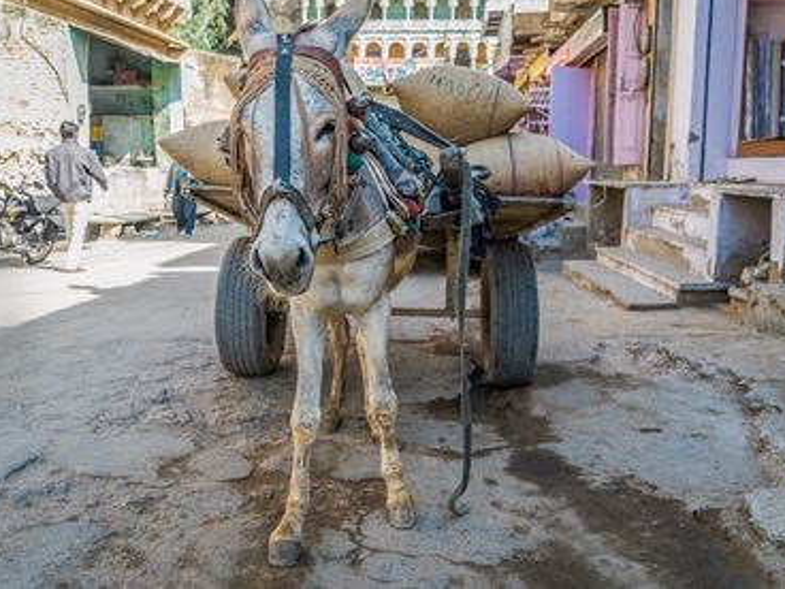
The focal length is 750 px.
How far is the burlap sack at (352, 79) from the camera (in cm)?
279.7
